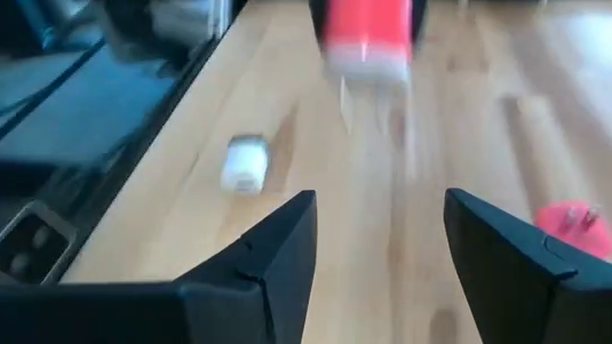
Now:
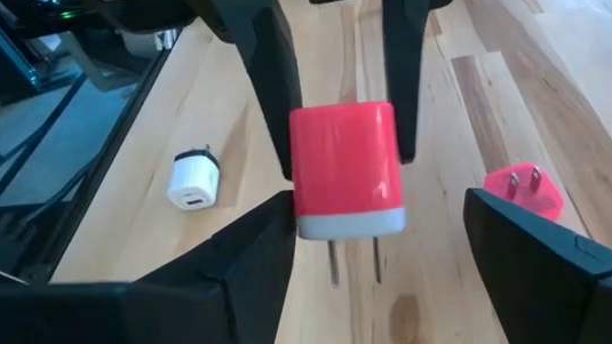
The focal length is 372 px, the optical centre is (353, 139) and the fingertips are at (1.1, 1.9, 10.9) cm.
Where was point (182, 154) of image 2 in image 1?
[236, 137]
